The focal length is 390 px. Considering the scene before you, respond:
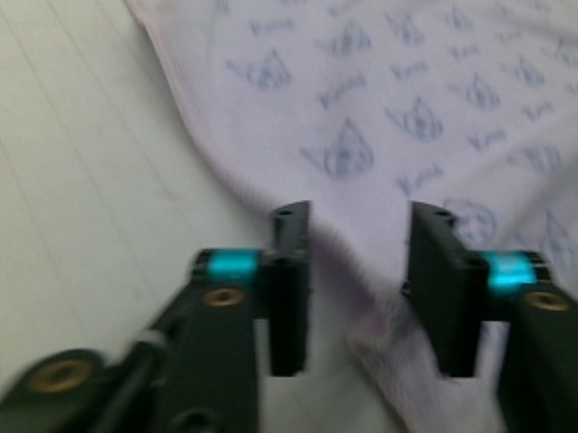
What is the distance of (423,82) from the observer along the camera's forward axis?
200mm

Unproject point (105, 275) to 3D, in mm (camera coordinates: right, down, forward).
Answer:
(-55, 18, 124)

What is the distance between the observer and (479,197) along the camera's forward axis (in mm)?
156

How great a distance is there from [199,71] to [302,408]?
0.460ft

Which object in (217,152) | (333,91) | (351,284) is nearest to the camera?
(351,284)

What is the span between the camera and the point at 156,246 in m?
0.13

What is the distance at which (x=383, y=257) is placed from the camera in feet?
0.42

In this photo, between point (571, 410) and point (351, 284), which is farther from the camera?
point (351, 284)

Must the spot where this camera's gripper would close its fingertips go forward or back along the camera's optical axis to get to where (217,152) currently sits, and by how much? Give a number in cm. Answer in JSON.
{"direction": "forward", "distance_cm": 3.5}

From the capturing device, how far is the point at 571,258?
150 mm

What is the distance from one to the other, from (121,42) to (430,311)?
0.18 m

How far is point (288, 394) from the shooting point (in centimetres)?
11.2

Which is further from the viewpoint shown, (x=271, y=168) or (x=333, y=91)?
(x=333, y=91)

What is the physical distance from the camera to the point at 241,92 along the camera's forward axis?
174 millimetres

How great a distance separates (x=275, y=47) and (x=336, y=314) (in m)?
0.14

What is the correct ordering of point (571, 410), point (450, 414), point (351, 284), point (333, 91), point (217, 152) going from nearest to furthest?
point (571, 410)
point (450, 414)
point (351, 284)
point (217, 152)
point (333, 91)

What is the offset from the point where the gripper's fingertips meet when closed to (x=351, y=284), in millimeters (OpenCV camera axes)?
(0, 14, 9)

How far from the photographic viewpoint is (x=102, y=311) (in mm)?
118

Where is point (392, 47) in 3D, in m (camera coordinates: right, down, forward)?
(0.058, -0.093, 0.212)

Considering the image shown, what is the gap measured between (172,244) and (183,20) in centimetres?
11.6

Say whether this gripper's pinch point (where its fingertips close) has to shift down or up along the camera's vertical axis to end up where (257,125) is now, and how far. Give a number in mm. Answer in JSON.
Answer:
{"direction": "up", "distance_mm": 45}

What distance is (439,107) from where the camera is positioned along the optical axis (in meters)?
0.19

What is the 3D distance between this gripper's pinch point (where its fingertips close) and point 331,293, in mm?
17

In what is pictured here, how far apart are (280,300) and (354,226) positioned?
2.64 inches

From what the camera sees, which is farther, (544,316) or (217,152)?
(217,152)

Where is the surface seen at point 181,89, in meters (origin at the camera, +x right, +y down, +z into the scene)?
(-0.044, -0.052, 0.165)
